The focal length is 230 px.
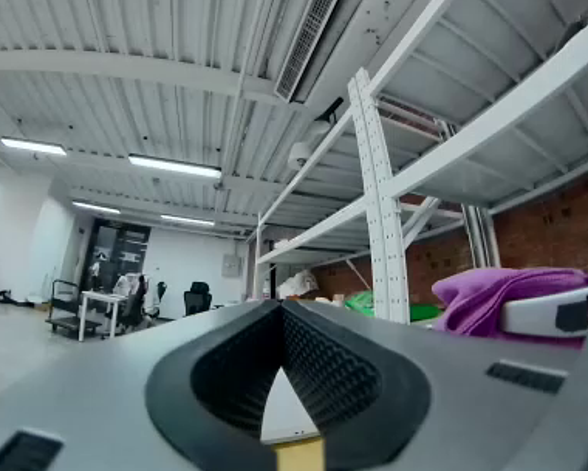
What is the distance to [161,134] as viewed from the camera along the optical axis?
2.555 metres

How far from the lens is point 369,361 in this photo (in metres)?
0.073

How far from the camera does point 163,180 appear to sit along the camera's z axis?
3887mm

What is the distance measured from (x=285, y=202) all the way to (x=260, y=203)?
10.410ft

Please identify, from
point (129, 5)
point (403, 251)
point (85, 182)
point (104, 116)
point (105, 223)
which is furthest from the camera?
point (105, 223)

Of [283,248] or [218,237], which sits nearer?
[283,248]

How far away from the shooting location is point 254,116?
7.661ft

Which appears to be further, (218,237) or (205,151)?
(218,237)

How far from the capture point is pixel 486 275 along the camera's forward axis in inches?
6.69

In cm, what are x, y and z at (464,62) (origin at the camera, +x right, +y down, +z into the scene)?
(65.2, -59.6, 60.8)

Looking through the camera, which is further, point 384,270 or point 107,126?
point 107,126

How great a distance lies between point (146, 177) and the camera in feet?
12.220

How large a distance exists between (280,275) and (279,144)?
1.785 m

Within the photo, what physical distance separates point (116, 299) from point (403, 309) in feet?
12.420

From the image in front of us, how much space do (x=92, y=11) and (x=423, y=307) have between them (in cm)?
284.7

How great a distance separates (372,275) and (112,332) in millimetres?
3613

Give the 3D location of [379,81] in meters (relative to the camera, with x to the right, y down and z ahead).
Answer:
(0.326, -0.547, 0.710)

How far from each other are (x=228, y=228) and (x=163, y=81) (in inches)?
159.98

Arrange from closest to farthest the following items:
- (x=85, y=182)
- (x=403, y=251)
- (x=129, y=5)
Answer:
(x=403, y=251) < (x=129, y=5) < (x=85, y=182)

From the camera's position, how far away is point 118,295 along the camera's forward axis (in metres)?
3.392

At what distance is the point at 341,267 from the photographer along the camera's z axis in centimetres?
214.6

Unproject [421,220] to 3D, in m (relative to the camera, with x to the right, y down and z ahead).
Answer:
(0.415, -0.036, 0.717)

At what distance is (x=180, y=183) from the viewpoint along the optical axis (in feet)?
13.082
